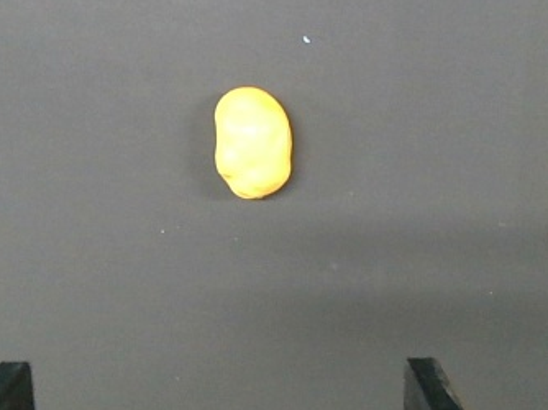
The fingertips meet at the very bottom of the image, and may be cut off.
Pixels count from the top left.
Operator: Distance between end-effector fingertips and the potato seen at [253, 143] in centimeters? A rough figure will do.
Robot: about 36 centimeters
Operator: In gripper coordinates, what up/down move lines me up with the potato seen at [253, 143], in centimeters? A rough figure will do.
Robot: up 5 centimeters
